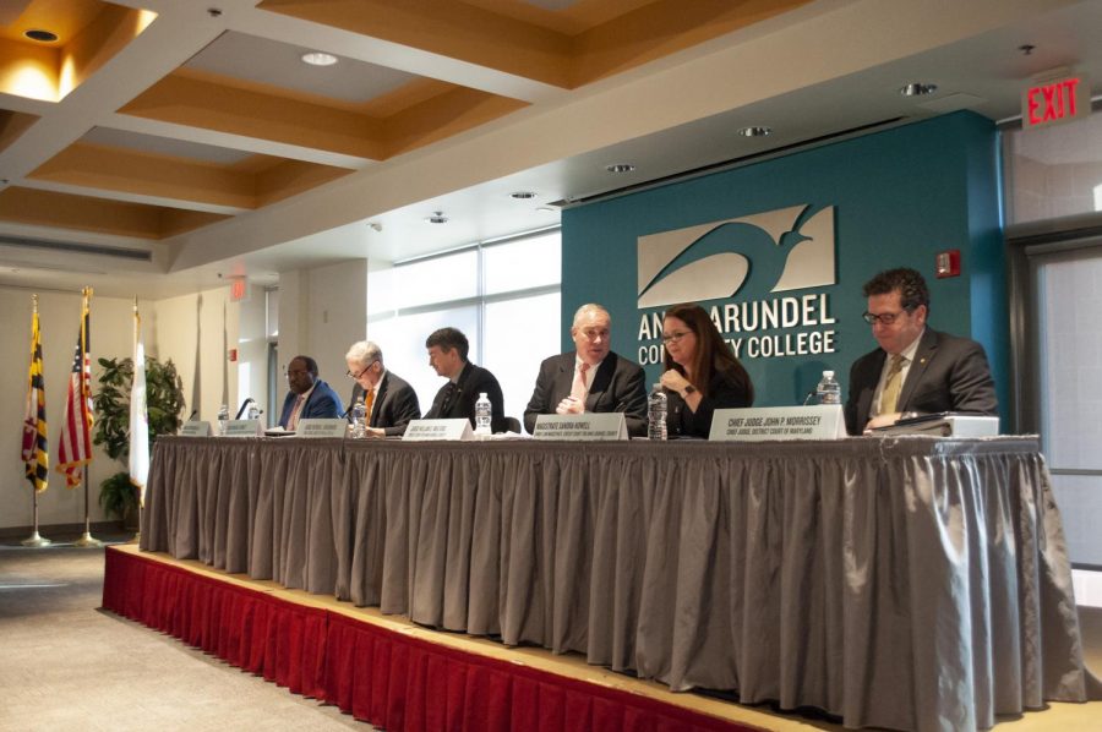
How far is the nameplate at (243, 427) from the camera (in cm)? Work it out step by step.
Edge pixels: (222, 430), (264, 430)
True size ≈ 18.8 cm
Apparent size = 264 − 222 = 42 px
Focal length ≈ 1060 px
Depth = focal length × true size / apparent size = 1060 × 18.8 / 42 = 474.5 cm
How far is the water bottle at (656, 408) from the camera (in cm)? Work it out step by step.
Edge pixels: (658, 383), (657, 440)
True size ≈ 15.1 cm
Apparent size = √((658 − 657)² + (440 − 383)²) = 57 px
Depth = focal length × true size / apparent size = 1060 × 15.1 / 57 = 280.8 cm
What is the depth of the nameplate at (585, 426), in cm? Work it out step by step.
Edge pixels: (534, 426), (627, 426)
True size ≈ 25.3 cm
Apparent size = 627 − 534 = 93 px
Depth = focal length × true size / apparent size = 1060 × 25.3 / 93 = 288.4 cm
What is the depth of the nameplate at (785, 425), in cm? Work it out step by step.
Edge pixels: (711, 425), (845, 422)
True size ≈ 30.6 cm
Apparent size = √((845 − 711)² + (425 − 422)²) = 134 px
Depth = focal length × true size / apparent size = 1060 × 30.6 / 134 = 242.1 cm
